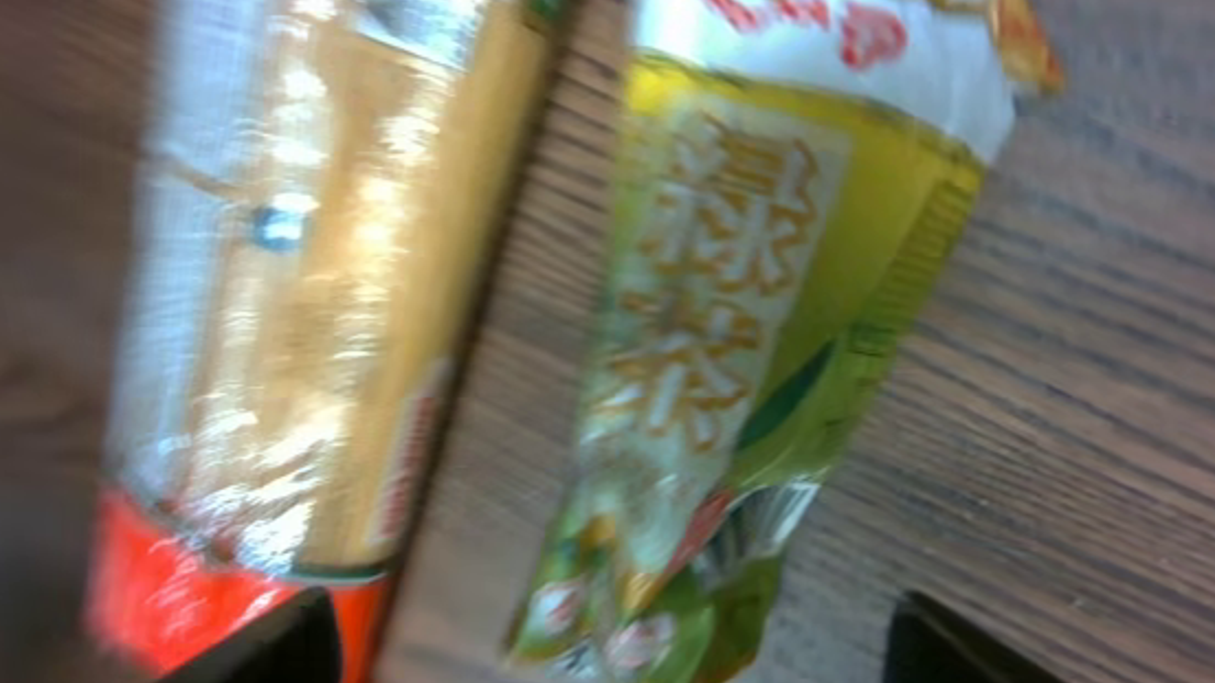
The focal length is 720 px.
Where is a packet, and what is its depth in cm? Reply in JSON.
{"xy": [348, 86], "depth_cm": 13.6}
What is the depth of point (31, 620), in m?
0.264
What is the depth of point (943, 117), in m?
0.098
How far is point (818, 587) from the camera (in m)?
0.156
